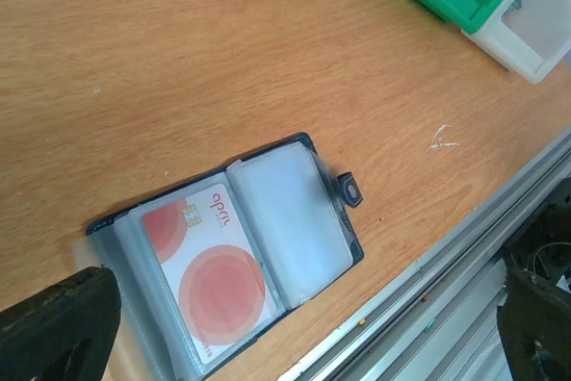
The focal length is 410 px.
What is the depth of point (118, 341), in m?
0.204
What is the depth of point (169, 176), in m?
0.241
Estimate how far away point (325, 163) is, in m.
0.295
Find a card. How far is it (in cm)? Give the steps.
Pixel: (210, 265)
Edges: (181, 199), (241, 338)
Size in the image = sqrt((241 - 181)**2 + (338 - 199)**2) = 151 px
Physical size ~ 8.5 cm
Distance = focal length * physical size / size in the image = 410 * 8.5 / 151 = 23.1 cm
